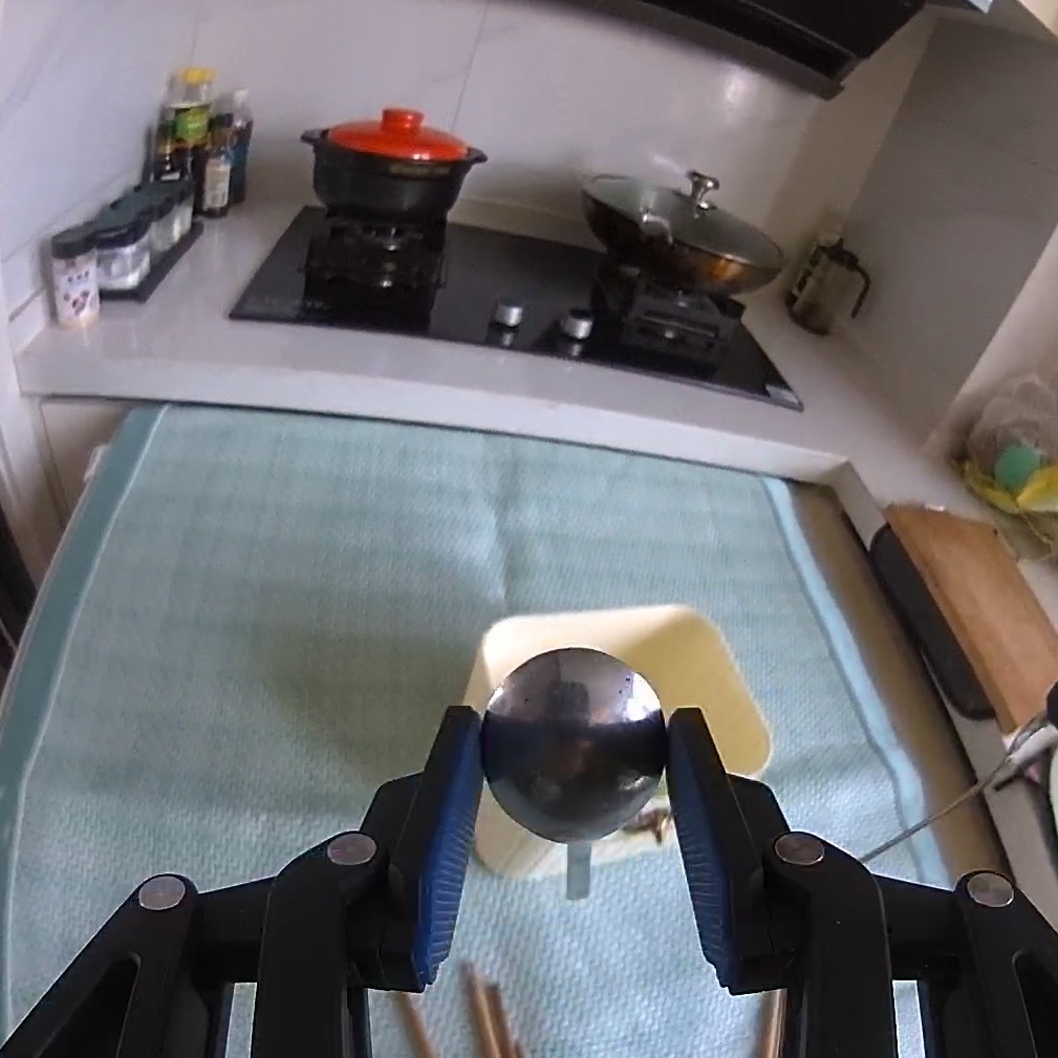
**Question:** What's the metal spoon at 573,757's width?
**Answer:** 39mm

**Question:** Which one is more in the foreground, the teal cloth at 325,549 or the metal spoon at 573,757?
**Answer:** the metal spoon

